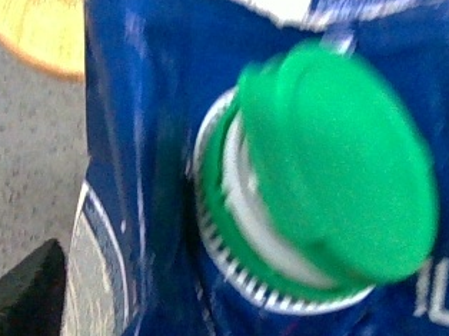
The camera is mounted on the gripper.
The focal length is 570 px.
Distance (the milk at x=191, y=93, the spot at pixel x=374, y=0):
3.1 centimeters
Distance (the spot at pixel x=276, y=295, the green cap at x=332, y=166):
1.8 centimeters
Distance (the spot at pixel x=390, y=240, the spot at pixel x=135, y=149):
3.0 centimeters
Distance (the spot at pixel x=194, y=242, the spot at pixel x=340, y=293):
1.9 centimeters
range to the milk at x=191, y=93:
7.2 centimeters
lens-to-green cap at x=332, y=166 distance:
6.0 centimeters
